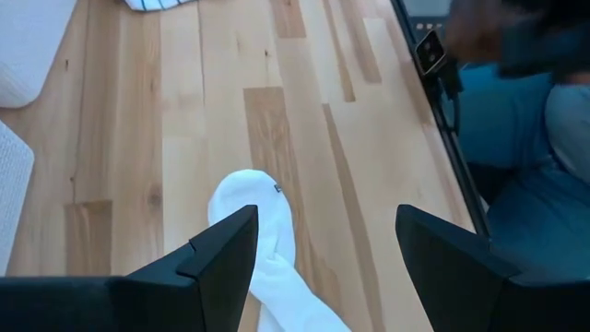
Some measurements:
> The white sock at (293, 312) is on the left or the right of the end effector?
Left.
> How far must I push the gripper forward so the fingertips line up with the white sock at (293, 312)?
10.4 cm.
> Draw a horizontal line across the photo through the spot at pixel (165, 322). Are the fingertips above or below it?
Above.
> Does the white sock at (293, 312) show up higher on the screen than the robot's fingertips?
No.
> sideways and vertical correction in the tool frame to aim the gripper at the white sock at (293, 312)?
Left 1.4 cm and down 14.9 cm.
